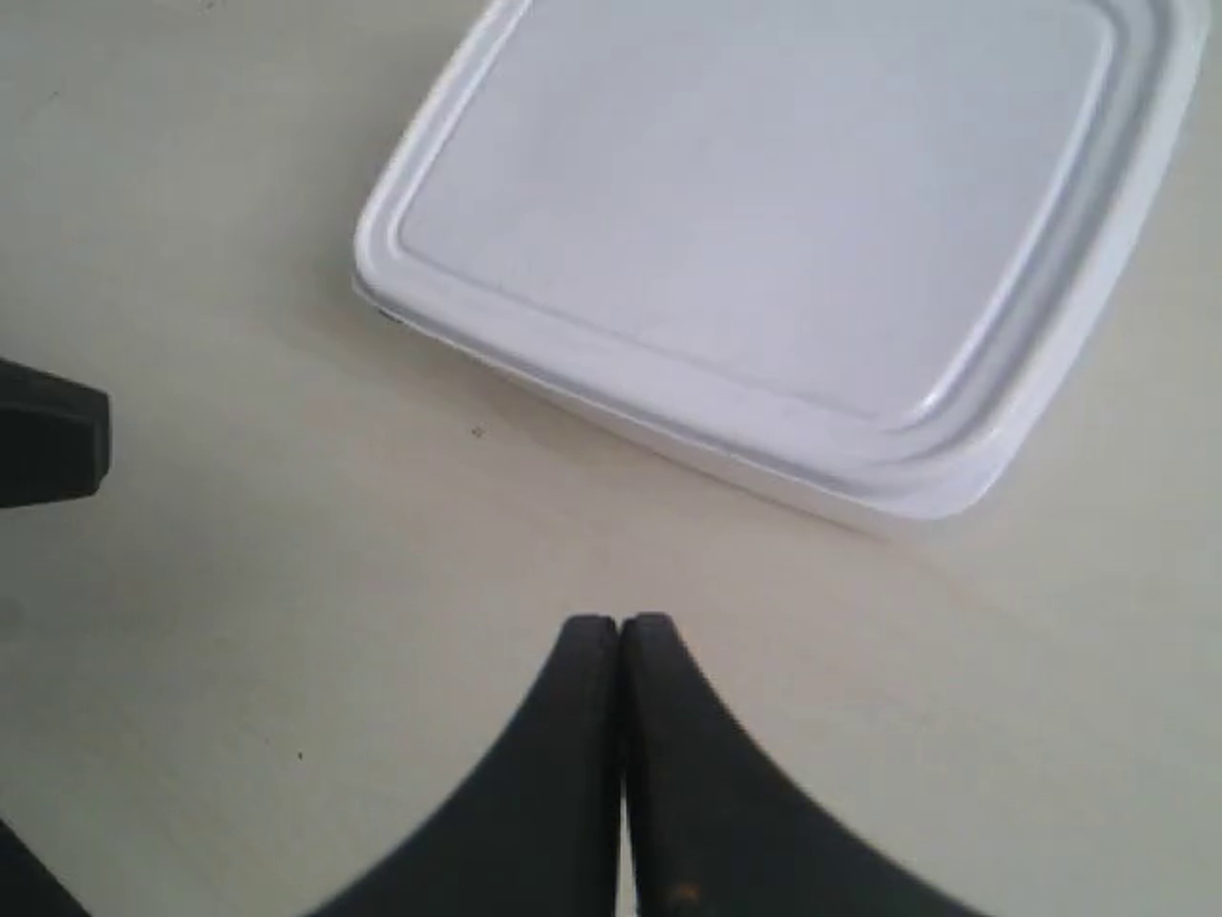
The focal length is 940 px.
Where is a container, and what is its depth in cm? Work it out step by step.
Position in the image: (764, 213)
Edge pixels: (356, 264), (1125, 264)
Size in the image = 1125 - 356 = 769 px
True size ≈ 23.3 cm
Distance = focal length * true size / size in the image = 940 * 23.3 / 769 = 28.5 cm
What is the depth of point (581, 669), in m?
0.099
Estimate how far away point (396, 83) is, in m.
0.401
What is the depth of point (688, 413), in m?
0.260
